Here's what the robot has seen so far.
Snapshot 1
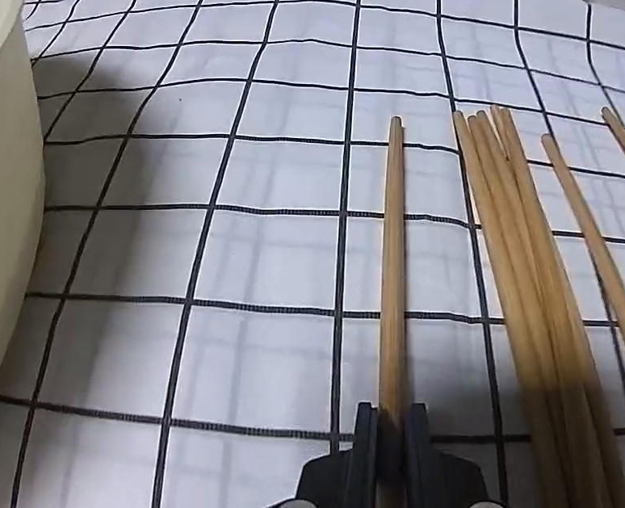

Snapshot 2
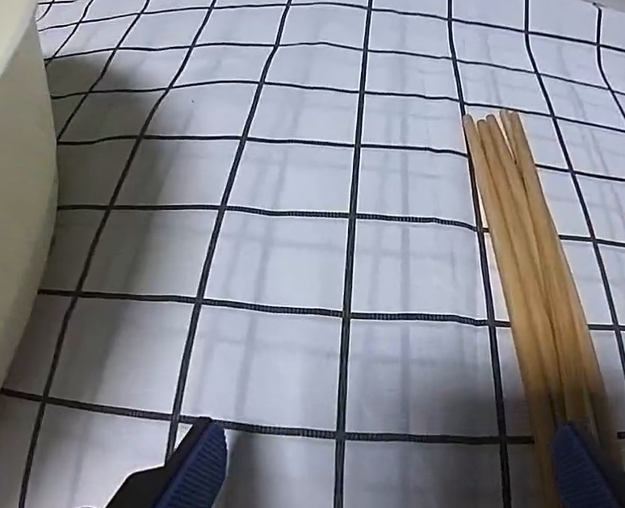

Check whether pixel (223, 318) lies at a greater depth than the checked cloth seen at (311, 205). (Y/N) N
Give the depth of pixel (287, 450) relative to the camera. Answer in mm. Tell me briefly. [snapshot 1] Roughly 125 mm.
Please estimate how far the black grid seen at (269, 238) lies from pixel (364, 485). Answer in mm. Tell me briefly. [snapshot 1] About 100 mm apart.
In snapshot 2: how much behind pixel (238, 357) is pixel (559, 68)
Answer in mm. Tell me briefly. Estimated 99 mm.
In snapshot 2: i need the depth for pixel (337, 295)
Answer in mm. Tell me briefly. Pixel (337, 295) sits about 156 mm away.
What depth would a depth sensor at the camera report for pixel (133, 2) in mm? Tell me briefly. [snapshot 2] 280 mm or so.
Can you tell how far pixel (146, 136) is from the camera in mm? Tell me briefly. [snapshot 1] 201 mm.
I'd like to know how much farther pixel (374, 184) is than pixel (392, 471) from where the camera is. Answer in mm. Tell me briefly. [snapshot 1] Roughly 65 mm.
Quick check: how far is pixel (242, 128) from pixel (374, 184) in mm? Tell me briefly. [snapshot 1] They're about 62 mm apart.
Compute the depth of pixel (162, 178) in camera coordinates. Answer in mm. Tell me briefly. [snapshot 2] Roughly 190 mm.
